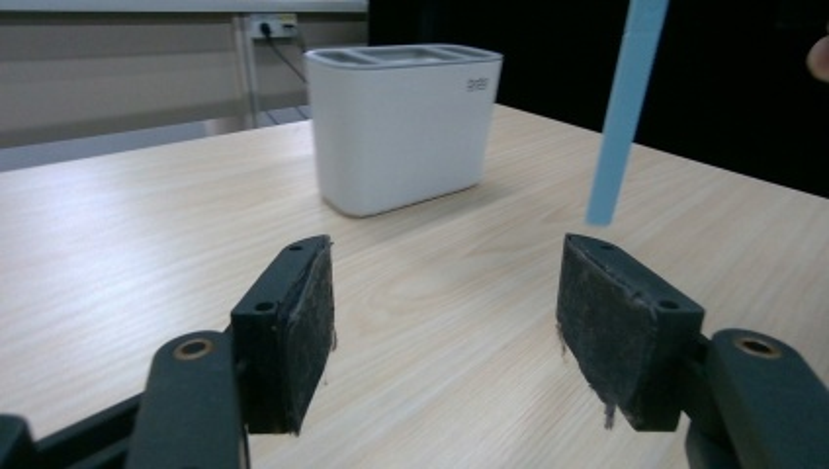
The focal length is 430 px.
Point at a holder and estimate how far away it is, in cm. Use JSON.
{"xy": [407, 126], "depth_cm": 30.7}
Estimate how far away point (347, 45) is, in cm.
174.2
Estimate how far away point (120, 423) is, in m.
0.06
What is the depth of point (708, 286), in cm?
28.1
